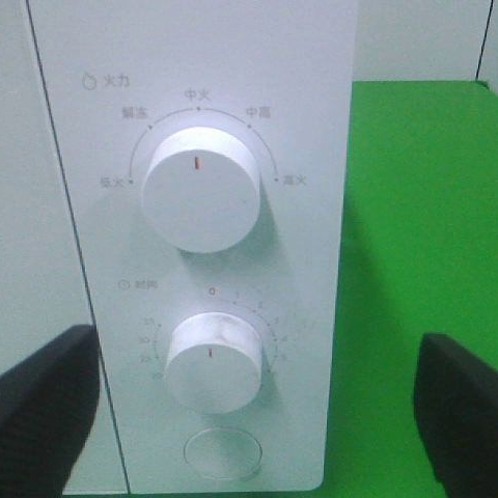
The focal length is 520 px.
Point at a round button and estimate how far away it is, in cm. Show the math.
Position in the image: (222, 452)
Edge pixels: (184, 454), (261, 454)
Apparent size = 261 - 184 = 77 px
True size: about 3.5 cm
Depth = focal length * true size / apparent size = 520 * 3.5 / 77 = 23.6 cm
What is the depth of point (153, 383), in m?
0.214
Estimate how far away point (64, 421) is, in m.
0.098
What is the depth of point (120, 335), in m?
0.200
